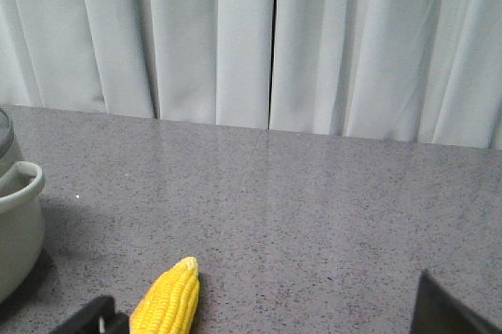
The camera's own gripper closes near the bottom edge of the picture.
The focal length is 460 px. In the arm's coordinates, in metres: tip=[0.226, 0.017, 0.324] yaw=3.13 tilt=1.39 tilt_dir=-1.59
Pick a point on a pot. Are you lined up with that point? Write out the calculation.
Pot: pixel (4, 221)
Going straight down, the gripper lands: below the image
Gap right in the image ~ -0.210 m
Gap up in the image ~ 0.227 m
Image right, in the arm's axes = (cos(yaw), sin(yaw)) = (cos(3.13), sin(3.13)) = (-1.000, 0.012)
Image up, in the arm's axes = (-sin(yaw), cos(yaw)) = (-0.012, -1.000)
Move = gap right * image right + gap up * image up = -0.210 * (-1.000, 0.012) + 0.227 * (-0.012, -1.000) = (0.207, -0.230) m
Target = tip + move = (0.226, 0.017) + (0.207, -0.230) = (0.433, -0.213) m
Distance to move = sqrt(0.207**2 + (-0.230)**2) = 0.309 m
Lined up (within 0.02 m)? 0.309 >= 0.02, so no
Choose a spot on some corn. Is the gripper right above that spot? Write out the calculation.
Corn: pixel (161, 319)
Going straight down, the gripper lands: below the image
Gap right in the image ~ -0.077 m
Gap up in the image ~ 0.168 m
Image right, in the arm's axes = (cos(yaw), sin(yaw)) = (cos(3.13), sin(3.13)) = (-1.000, 0.012)
Image up, in the arm's axes = (-sin(yaw), cos(yaw)) = (-0.012, -1.000)
Move = gap right * image right + gap up * image up = -0.077 * (-1.000, 0.012) + 0.168 * (-0.012, -1.000) = (0.075, -0.169) m
Target = tip + move = (0.226, 0.017) + (0.075, -0.169) = (0.301, -0.152) m
Distance to move = sqrt(0.075**2 + (-0.169)**2) = 0.185 m
Lined up (within 0.02 m)? 0.185 >= 0.02, so no
